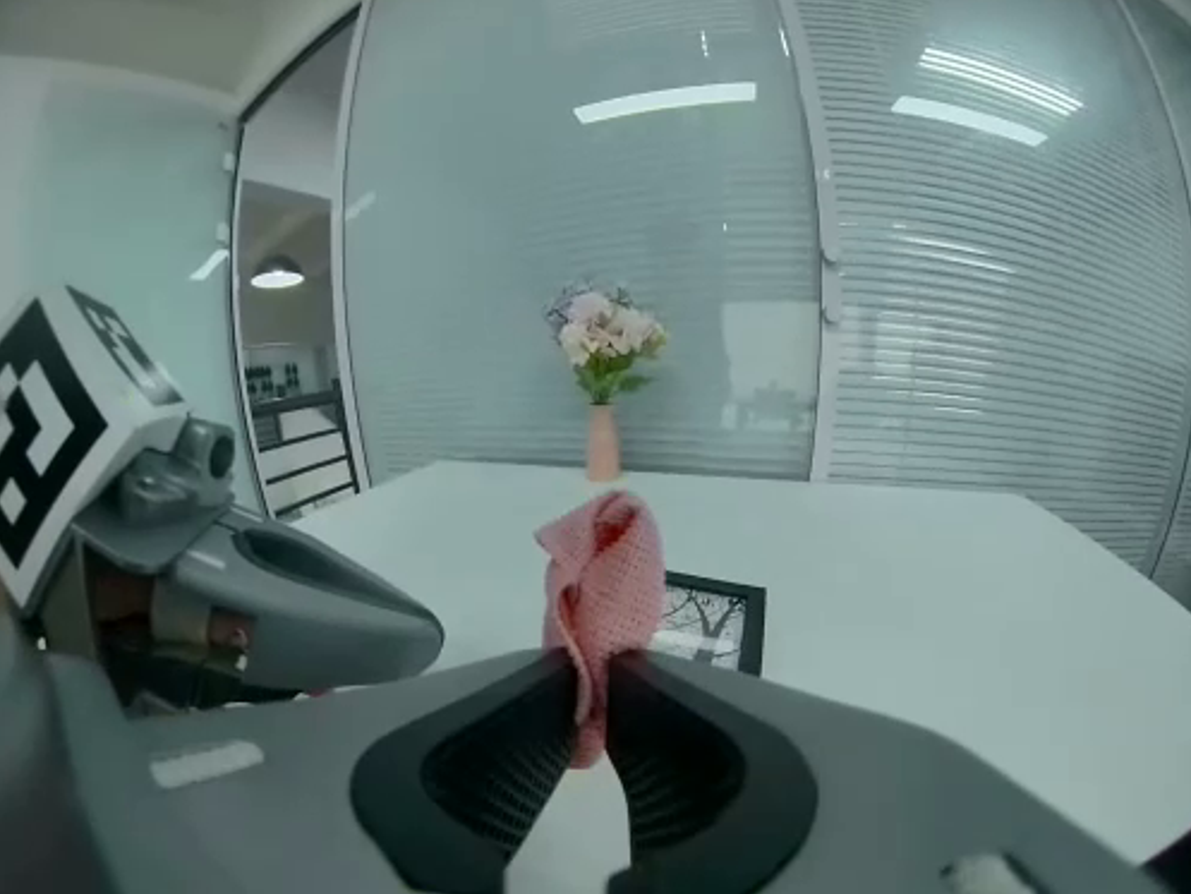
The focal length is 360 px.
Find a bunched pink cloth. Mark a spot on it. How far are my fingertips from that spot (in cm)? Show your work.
Where the fingertips would meet: pixel (572, 639), depth ≈ 10.7 cm
Bunched pink cloth: pixel (605, 564), depth ≈ 10.7 cm
Forward = object depth - fingertip depth = 10.7 - 10.7 = 0.0 cm
Right of the fingertips ≈ 1.0 cm
Down from the fingertips ≈ -2.4 cm
Straight-line distance = √(forward² + right² + down²) = √(0.0² + 1.0² + (-2.4)²) = 2.6 cm
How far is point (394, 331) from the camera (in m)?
0.764
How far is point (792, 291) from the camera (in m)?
0.506
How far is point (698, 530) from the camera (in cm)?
41.7
